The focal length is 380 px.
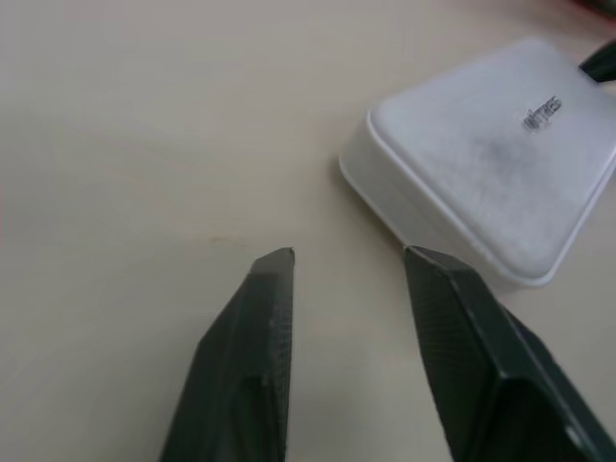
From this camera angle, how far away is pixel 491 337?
6.1cm

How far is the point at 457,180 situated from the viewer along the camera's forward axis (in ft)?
0.425

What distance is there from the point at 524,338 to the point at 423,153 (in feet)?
0.269

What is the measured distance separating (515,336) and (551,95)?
6.97 inches

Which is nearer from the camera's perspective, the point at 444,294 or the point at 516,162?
the point at 444,294

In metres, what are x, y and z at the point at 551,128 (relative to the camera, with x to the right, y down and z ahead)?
(0.112, -0.048, 0.170)

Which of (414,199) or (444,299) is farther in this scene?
(414,199)

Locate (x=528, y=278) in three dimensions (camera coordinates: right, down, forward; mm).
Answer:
(70, 14, 118)

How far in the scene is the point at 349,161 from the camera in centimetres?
14.4

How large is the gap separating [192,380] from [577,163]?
7.00 inches

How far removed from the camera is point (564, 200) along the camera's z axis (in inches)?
5.68

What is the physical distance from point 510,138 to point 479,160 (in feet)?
0.091

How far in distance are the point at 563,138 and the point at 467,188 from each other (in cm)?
7.9

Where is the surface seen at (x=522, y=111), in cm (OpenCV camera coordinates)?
(9.8, -5.5, 16.9)

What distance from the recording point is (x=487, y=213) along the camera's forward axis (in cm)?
12.6

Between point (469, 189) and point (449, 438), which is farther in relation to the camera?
point (469, 189)

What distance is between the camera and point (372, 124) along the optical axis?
13.4 cm

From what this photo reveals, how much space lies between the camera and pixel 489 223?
0.124 m

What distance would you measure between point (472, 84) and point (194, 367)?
16.3cm

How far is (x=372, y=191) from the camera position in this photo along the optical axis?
0.141 m

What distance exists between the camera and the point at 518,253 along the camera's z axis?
0.121m
